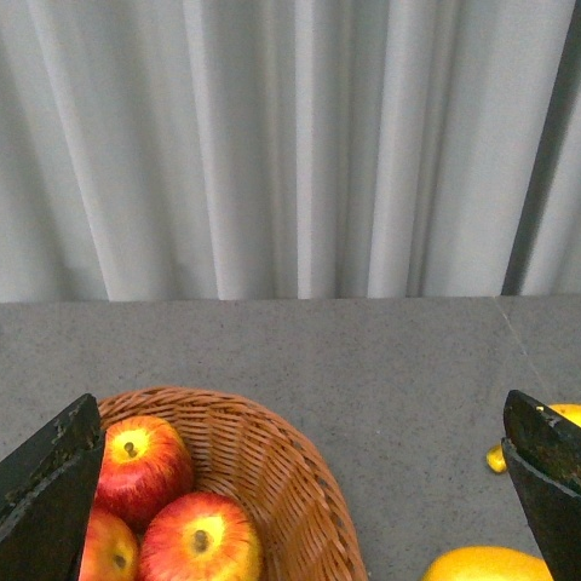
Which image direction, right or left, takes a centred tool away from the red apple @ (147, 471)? right
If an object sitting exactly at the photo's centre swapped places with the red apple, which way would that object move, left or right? left
